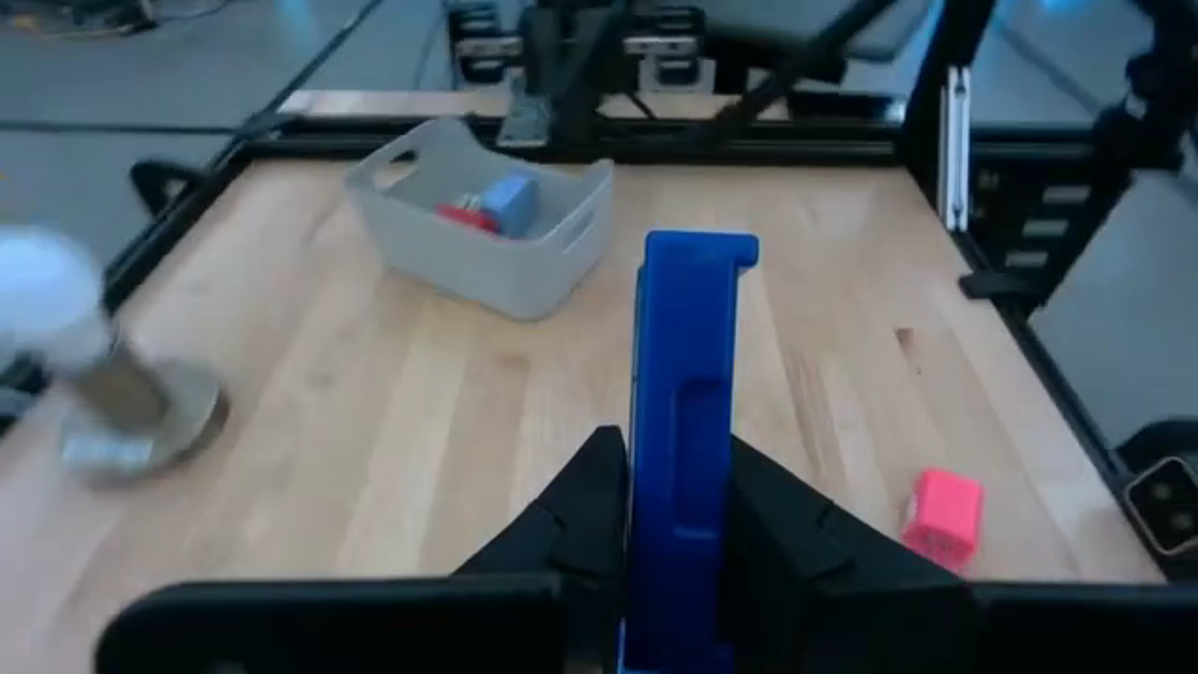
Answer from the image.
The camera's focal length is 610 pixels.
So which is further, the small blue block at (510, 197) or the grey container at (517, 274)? small blue block
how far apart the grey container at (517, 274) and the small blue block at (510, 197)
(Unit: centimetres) 12.8
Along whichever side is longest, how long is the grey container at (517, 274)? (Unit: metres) 0.223
